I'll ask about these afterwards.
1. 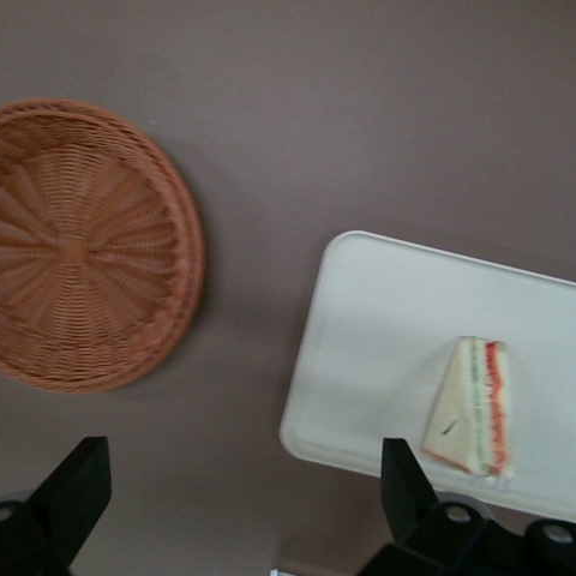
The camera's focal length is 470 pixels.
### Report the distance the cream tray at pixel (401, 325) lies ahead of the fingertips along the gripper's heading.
34.2 centimeters

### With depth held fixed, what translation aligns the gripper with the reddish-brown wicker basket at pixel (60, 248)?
22.8 centimeters to the left; 4.5 centimeters up

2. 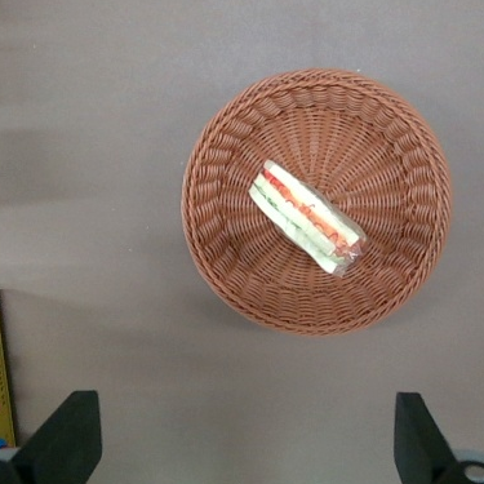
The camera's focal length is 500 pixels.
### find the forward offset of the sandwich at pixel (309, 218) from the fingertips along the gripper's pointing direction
34.7 centimeters

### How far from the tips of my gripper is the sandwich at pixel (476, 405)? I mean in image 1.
36.1 centimeters

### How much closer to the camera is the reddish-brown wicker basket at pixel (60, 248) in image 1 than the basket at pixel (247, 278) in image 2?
9.3 centimeters

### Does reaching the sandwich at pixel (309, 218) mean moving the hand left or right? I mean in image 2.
right

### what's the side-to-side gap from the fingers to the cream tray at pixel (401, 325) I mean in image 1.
14.2 centimeters to the right

